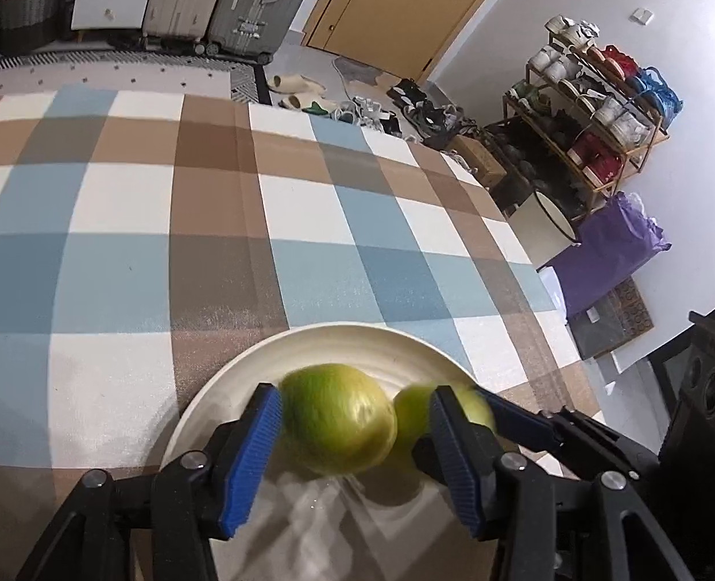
> What's the camera's distance to the cream plate at (228, 382), in centimeters? Number only.
14.3
> The yellow-green fruit at (337, 426) and the cream plate at (228, 382): distance, in centimeters? Number only.
5.3
> Which one's nearer, the spot at (78, 117) or the yellow-green fruit at (337, 426)?
yellow-green fruit at (337, 426)
> Relative to the camera, is the spot at (267, 438) farther off than the spot at (230, 232)? Return a boolean.
False
